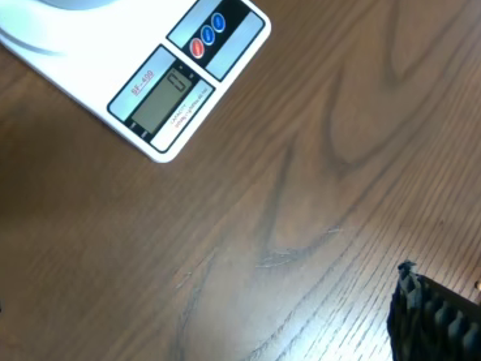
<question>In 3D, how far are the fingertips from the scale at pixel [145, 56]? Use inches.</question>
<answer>10.0</answer>
